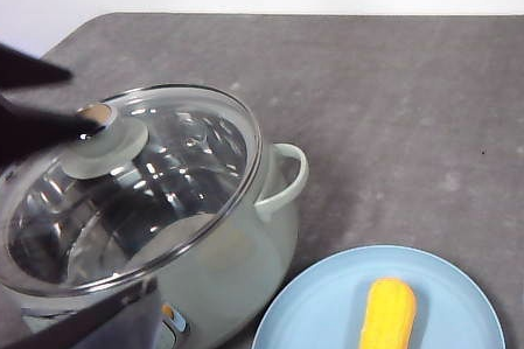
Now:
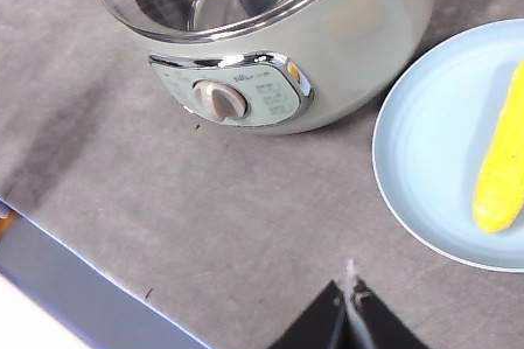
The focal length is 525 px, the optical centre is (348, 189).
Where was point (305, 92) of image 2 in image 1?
[180, 328]
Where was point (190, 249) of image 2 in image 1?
out of view
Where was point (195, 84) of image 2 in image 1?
hidden
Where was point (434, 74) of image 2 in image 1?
[303, 296]
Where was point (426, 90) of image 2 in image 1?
[297, 312]
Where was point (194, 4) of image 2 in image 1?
[68, 251]
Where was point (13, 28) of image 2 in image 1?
out of view
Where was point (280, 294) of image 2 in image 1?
out of view
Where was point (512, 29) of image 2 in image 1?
[364, 254]
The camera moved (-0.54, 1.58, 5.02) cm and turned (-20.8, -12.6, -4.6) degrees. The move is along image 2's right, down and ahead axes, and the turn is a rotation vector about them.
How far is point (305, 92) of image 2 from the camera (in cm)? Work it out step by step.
Match in image 1: (180, 328)
Lens distortion: small
Without the rotation = (180, 328) rotated by (20.8, 12.6, 4.6) degrees = (302, 123)
Disparity in y = 123 − 92 = 31 px
Pixels from centre = 123 − 189 = -66 px
Depth = (focal length × move down − pixels from centre × move ahead) / disparity = (525 × 1.58 − (-66) × 5.02) / 31 = (829.5 − (-331.32)) / 31 = 1160.82 / 31 = 37.4 cm
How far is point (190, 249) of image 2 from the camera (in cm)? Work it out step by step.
Match in image 1: out of view, so can't triangulate
Depth ≈ 43.4 cm
